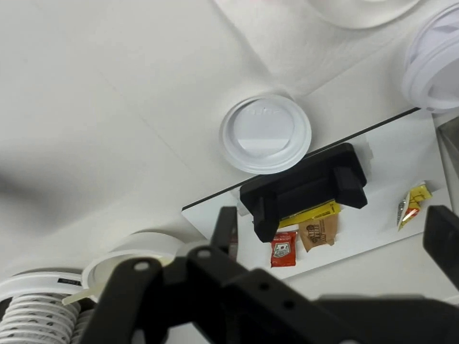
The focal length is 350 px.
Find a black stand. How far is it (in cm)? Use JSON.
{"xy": [303, 184], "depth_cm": 38.4}
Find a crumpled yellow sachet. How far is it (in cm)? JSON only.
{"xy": [413, 206], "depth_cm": 41.8}
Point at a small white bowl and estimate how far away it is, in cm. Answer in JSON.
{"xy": [266, 134], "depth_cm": 35.8}
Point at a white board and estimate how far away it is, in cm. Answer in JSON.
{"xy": [391, 143], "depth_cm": 37.5}
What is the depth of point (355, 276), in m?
0.52
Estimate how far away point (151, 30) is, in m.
0.29
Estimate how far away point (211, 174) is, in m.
0.39
